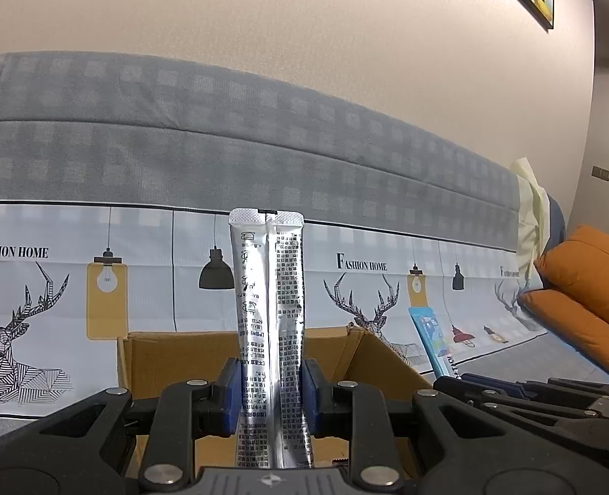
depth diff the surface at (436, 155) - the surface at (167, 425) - 768 millimetres
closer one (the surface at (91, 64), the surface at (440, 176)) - The surface at (91, 64)
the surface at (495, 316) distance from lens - 930 millimetres
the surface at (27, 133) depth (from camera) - 418 millimetres
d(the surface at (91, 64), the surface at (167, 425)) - 595 millimetres
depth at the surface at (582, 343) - 843 millimetres
